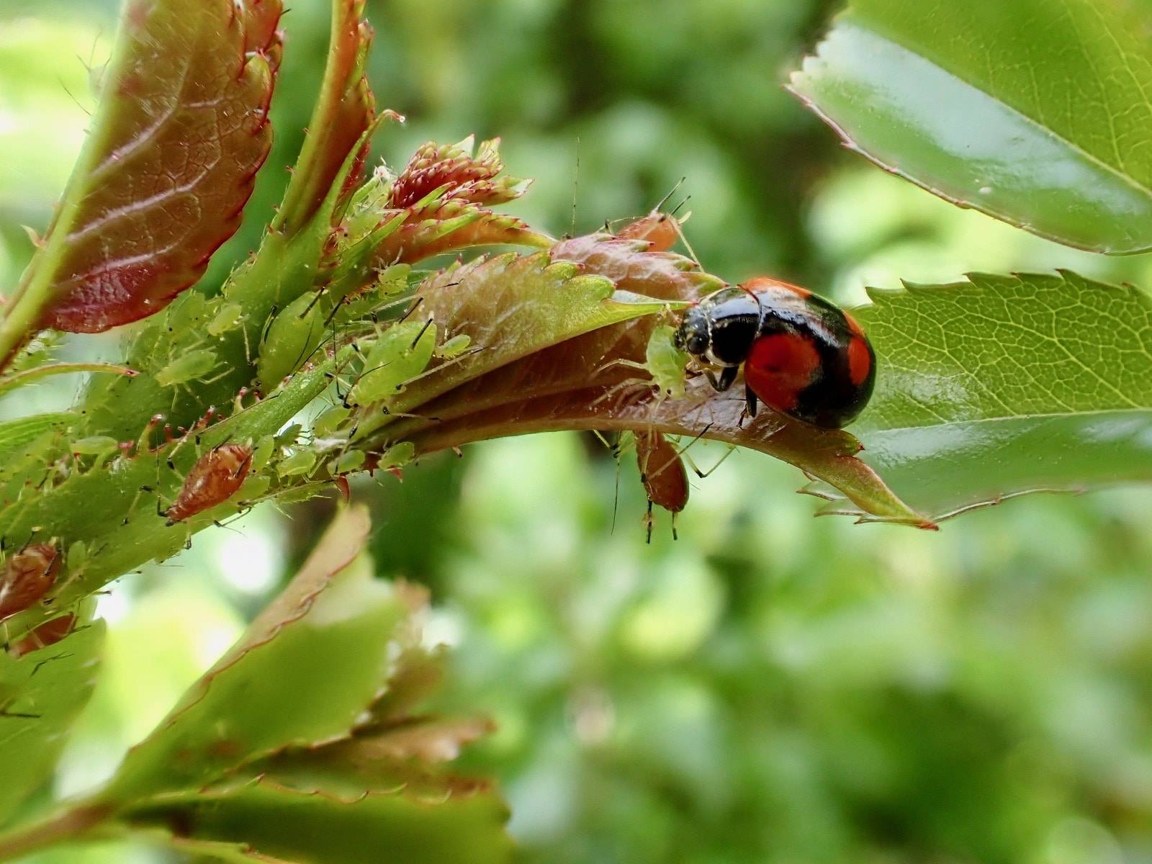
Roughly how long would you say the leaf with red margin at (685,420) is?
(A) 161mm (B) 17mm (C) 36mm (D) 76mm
(B)

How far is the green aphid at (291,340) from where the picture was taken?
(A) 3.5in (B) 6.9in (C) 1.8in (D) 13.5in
(C)

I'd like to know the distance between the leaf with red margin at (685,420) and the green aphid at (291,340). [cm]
1.2cm.

